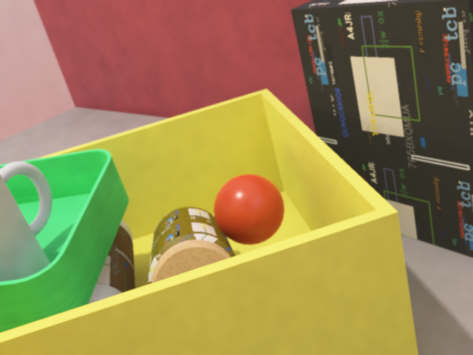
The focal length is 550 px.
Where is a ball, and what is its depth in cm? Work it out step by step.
Pixel: (249, 209)
Edge pixels: (213, 209), (284, 209)
Apparent size = 284 − 213 = 71 px
Real size ≈ 5.5 cm
Distance = focal length × real size ÷ apparent size = 550 × 5.5 ÷ 71 = 42.6 cm
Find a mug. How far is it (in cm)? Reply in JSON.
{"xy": [15, 228], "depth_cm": 38.2}
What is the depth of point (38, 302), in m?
0.358
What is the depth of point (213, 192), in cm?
59.9
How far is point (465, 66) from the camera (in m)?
0.369
